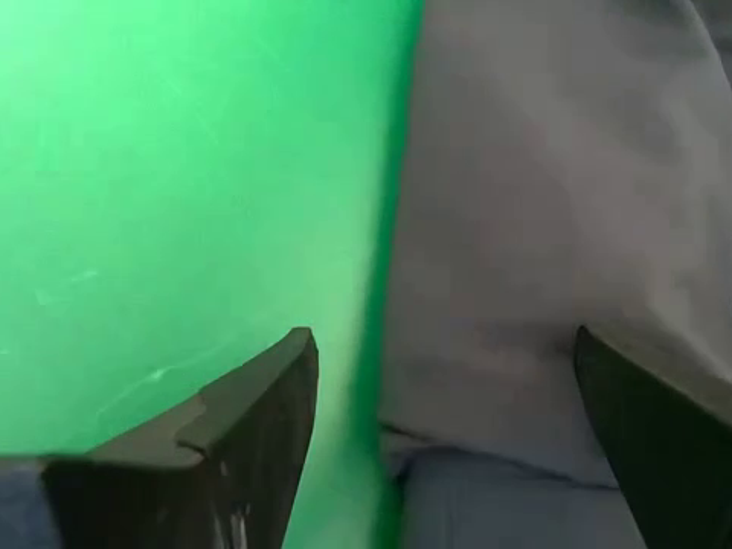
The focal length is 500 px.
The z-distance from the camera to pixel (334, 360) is 13.2 cm.
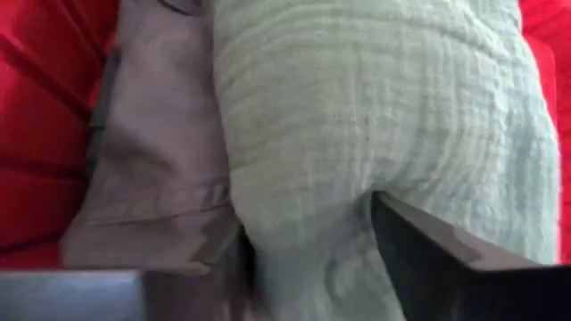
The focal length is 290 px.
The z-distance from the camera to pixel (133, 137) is 11.6 cm.
